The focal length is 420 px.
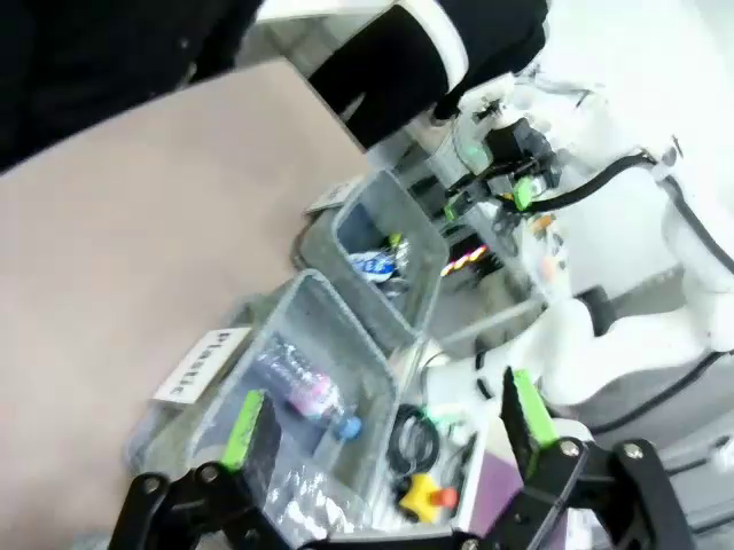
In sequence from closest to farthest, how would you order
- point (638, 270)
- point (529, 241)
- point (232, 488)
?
point (232, 488) → point (529, 241) → point (638, 270)

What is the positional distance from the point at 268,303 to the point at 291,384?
0.124 m

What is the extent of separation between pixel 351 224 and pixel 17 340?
569 mm

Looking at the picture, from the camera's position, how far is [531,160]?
1.565 feet

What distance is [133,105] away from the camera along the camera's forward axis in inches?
19.54

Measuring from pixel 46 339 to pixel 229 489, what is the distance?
347 mm

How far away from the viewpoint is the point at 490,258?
6.590ft

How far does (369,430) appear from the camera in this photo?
1.677ft

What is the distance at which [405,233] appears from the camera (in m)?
0.829

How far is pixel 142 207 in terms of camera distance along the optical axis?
446mm

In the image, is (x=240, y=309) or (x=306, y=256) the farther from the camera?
(x=306, y=256)

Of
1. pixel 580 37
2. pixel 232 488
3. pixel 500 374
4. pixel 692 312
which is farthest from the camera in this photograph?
pixel 580 37

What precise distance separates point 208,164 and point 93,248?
0.739 feet

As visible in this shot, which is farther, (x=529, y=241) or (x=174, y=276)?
(x=529, y=241)

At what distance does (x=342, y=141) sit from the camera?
85.3 centimetres

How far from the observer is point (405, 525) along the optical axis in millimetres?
716

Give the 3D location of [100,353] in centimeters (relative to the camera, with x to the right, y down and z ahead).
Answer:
(-26.5, 7.1, 34.8)

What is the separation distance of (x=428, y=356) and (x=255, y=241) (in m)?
0.581

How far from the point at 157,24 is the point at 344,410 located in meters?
0.564

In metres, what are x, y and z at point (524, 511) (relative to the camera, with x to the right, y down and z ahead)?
(0.032, 0.048, 0.073)

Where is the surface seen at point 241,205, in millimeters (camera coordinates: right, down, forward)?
(-182, -109, 570)

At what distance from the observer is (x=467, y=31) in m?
0.991

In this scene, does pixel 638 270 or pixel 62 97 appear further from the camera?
pixel 638 270
